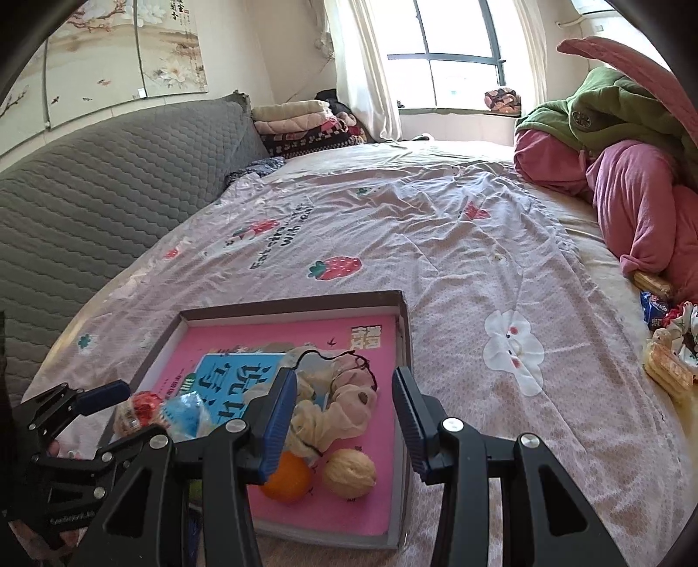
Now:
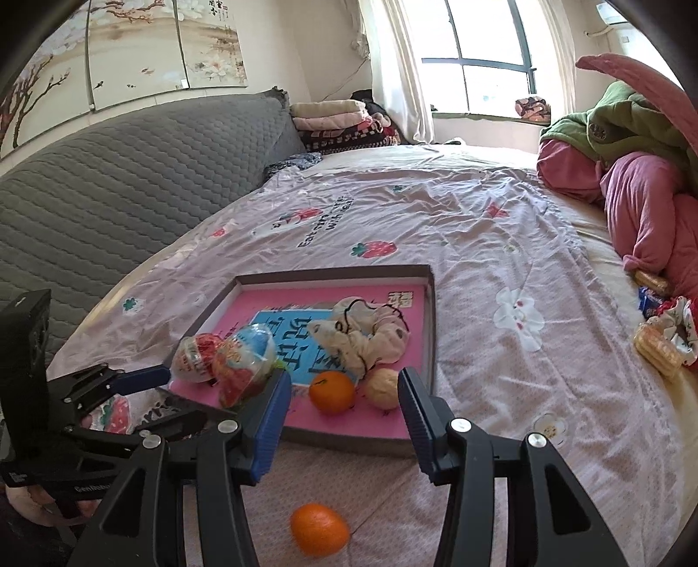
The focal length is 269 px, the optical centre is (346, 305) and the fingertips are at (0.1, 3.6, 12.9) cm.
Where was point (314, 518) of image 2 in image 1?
out of view
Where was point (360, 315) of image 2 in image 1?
[314, 369]
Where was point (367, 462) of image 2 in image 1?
[333, 555]
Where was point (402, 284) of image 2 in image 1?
[368, 315]
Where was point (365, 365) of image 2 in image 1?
[320, 450]
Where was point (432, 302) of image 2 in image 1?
[406, 338]
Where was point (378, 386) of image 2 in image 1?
[337, 477]
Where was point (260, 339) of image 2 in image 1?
[188, 414]
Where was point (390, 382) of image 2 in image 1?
[352, 472]
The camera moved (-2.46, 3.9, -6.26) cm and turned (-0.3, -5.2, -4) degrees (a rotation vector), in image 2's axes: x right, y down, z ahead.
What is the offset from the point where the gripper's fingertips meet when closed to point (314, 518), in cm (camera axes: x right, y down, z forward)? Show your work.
In image 1: out of view, so can't triangulate
Depth ≈ 12.5 cm
Right of the camera ≈ -2.0 cm
Down from the camera ≈ 13.1 cm
From the fingertips = (right, down, depth) − fingertips = (-2.0, 13.1, 12.5) − (0.1, 3.6, 12.9) = (-2.1, 9.5, -0.4) cm
Between the fingers? no
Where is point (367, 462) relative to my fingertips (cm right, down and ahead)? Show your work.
In image 1: (333, 555)
Lens distortion: too large to triangulate
Depth ≈ 18.2 cm
Right of the camera ≈ 1.6 cm
Down from the camera ≈ 12.2 cm
From the fingertips = (right, down, depth) − fingertips = (1.6, 12.2, 18.2) − (0.1, 3.6, 12.9) = (1.5, 8.6, 5.3) cm
Between the fingers? no
